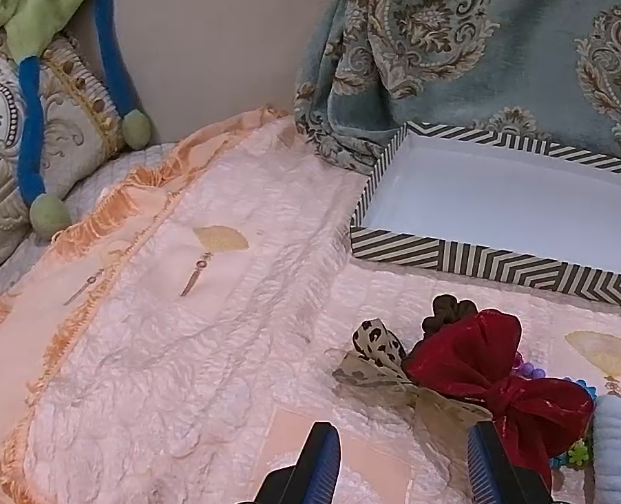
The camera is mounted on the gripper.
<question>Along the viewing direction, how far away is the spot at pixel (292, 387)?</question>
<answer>26.8 cm</answer>
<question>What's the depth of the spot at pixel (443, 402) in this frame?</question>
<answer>21.1 cm</answer>
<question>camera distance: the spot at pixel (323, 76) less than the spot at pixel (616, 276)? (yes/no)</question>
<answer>No</answer>
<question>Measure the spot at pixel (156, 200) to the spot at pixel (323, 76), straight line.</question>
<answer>26.5 cm</answer>
